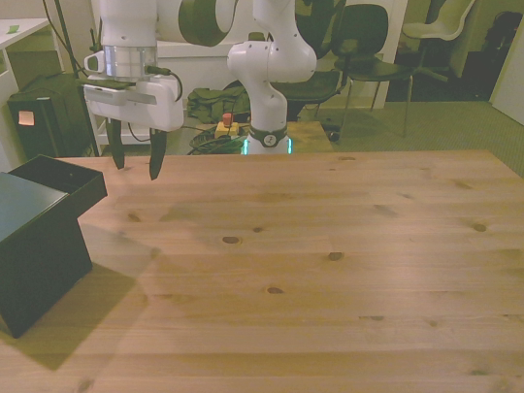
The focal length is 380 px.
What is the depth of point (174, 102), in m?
0.587
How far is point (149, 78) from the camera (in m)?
0.602
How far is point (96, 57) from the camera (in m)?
0.615
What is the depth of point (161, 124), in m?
0.601
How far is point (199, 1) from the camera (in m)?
0.566
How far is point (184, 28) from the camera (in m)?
0.596
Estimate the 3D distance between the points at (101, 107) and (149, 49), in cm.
14.9
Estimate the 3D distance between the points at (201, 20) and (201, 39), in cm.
3.0
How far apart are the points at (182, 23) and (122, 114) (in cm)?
17.9
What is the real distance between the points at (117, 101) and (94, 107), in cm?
6.5
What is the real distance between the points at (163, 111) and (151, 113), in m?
0.026
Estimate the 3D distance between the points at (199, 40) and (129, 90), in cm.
14.0
